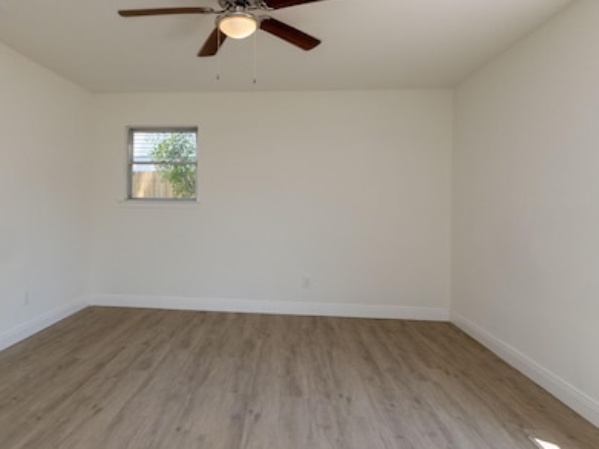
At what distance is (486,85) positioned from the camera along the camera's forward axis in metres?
3.70

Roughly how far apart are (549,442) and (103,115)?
4.80 meters

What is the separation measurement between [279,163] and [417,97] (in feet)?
5.43

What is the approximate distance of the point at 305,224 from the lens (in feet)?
14.4

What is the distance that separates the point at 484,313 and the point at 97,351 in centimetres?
338

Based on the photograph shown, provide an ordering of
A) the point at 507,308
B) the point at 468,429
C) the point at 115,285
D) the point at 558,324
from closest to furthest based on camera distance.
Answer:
1. the point at 468,429
2. the point at 558,324
3. the point at 507,308
4. the point at 115,285

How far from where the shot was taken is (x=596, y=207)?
246 cm

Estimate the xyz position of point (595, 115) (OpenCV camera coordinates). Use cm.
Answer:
(165, -63, 246)

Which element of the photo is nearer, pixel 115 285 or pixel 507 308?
pixel 507 308

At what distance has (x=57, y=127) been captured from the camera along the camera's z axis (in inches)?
140

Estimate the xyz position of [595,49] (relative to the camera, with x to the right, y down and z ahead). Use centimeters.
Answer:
(165, -101, 246)

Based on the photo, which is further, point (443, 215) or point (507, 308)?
point (443, 215)

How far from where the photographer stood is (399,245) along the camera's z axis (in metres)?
4.44

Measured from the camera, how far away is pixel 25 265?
3.15 meters

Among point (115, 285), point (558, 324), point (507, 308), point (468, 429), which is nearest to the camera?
point (468, 429)

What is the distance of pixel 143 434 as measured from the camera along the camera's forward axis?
6.43 ft

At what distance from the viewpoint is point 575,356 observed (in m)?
2.63

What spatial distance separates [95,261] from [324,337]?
2.80 meters

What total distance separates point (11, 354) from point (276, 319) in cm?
246

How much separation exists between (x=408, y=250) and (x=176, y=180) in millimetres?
2750

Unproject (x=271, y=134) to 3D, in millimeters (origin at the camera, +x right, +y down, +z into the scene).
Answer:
(-358, -1039, 4347)

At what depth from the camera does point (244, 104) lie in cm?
431

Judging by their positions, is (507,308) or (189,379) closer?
(189,379)
